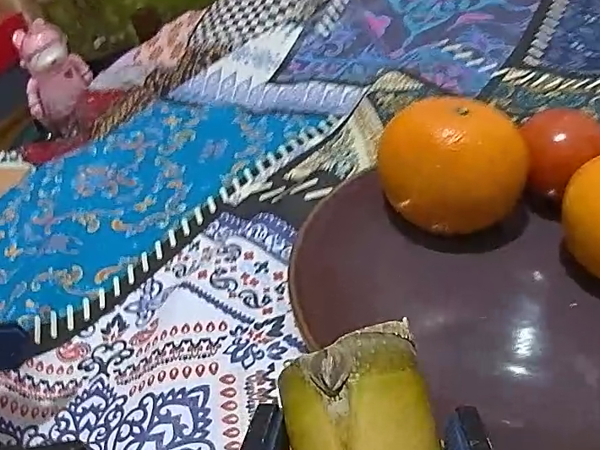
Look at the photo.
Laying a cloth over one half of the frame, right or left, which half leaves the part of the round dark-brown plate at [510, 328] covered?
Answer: Right
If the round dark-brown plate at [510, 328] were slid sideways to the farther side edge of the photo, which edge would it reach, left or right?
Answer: Left
